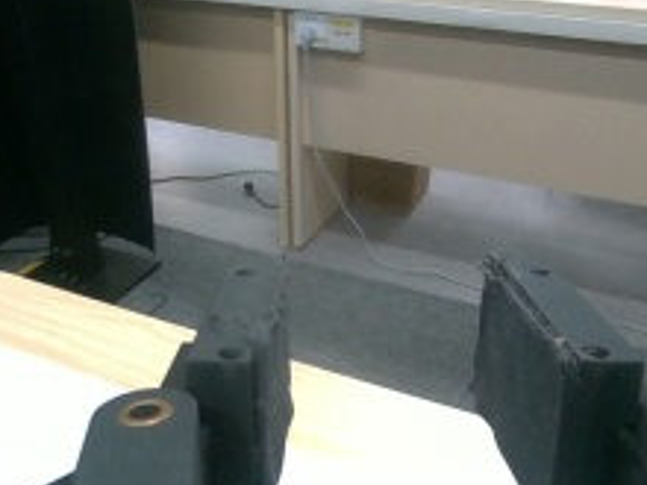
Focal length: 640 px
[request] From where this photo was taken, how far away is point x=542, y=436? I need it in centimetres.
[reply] ~7.7 centimetres.
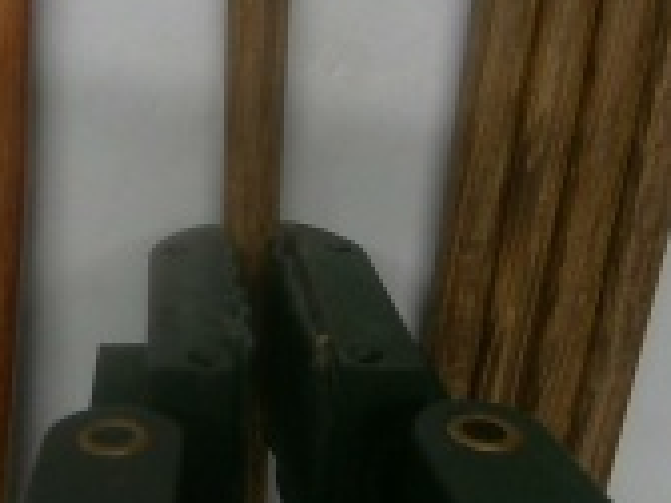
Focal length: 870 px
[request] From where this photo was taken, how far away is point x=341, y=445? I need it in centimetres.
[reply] ~7.6 centimetres.
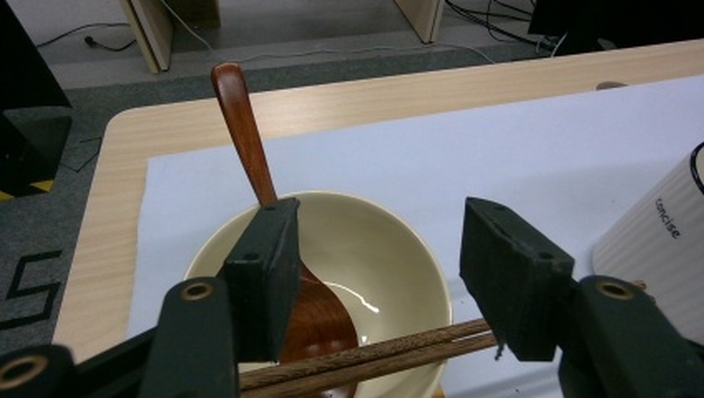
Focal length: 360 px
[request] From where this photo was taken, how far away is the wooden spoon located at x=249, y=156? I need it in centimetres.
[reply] ~18.5 centimetres.
